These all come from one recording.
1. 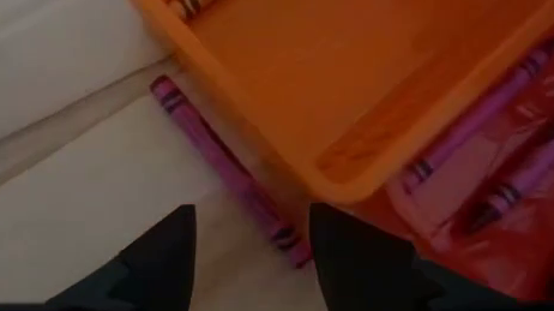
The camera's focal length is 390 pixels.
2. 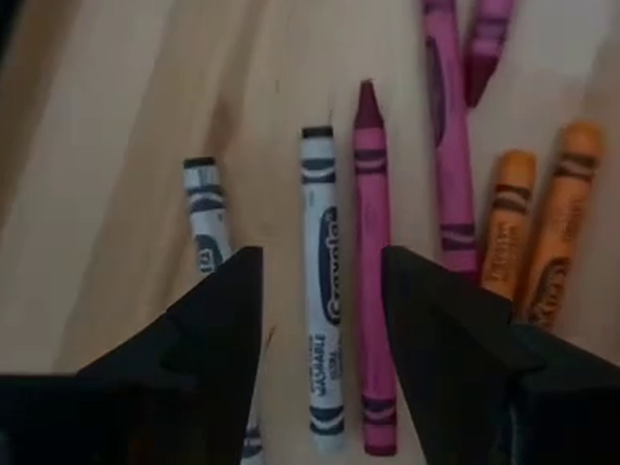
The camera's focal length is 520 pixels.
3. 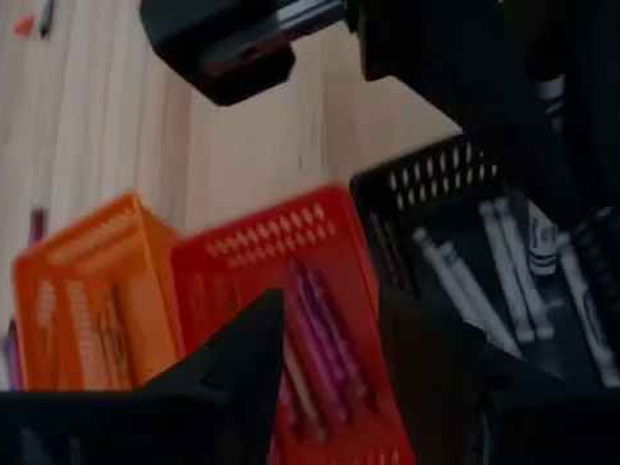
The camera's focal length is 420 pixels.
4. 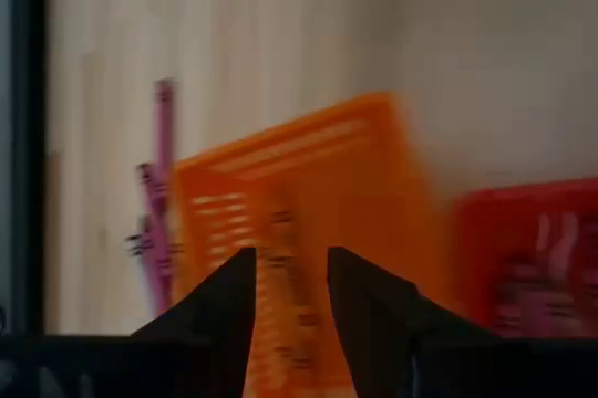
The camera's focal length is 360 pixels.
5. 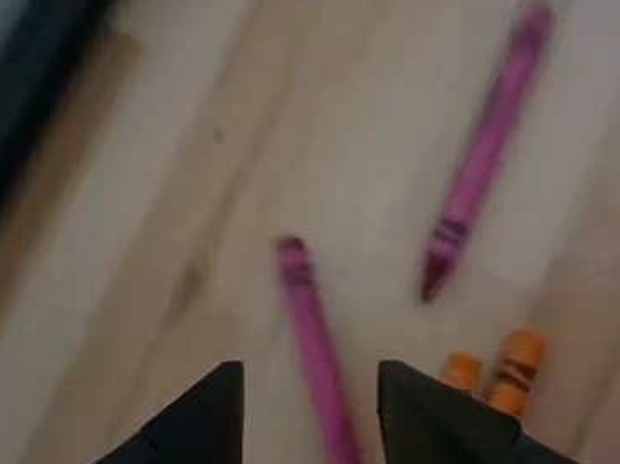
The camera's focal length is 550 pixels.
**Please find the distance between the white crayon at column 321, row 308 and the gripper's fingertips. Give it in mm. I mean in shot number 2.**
21 mm.

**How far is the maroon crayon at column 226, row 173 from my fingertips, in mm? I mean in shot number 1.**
28 mm.

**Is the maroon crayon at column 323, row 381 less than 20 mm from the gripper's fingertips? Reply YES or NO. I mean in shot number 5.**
NO.

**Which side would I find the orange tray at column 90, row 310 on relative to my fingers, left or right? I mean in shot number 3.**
Left.

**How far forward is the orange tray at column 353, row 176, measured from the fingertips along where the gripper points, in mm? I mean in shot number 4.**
93 mm.

